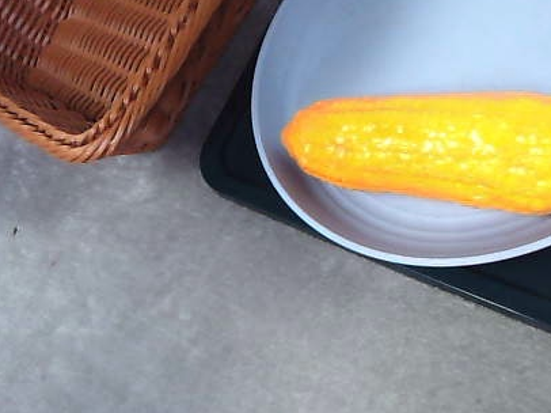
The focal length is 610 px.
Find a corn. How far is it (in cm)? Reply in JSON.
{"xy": [516, 152], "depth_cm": 23.1}
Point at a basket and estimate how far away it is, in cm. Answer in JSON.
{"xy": [87, 61], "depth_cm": 39.8}
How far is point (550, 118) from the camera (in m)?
0.227
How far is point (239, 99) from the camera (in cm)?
34.5
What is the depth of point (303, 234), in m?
0.309
